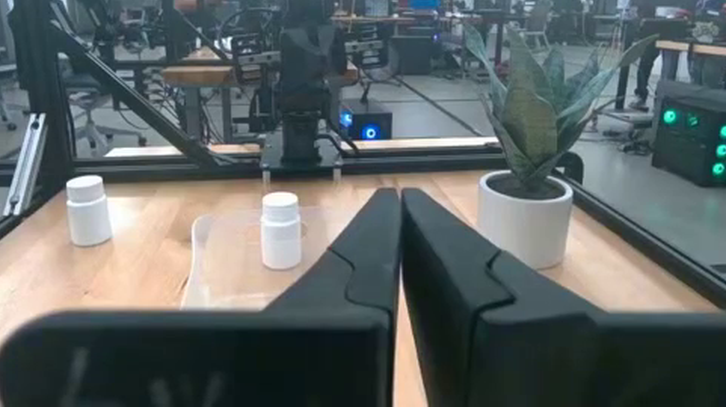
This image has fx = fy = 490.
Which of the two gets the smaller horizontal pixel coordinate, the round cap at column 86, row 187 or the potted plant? the round cap
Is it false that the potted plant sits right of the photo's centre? no
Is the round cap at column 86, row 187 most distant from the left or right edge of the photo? right
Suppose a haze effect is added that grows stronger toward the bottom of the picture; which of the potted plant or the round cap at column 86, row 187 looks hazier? the round cap
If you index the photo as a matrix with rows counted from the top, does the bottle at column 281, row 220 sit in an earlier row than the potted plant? no
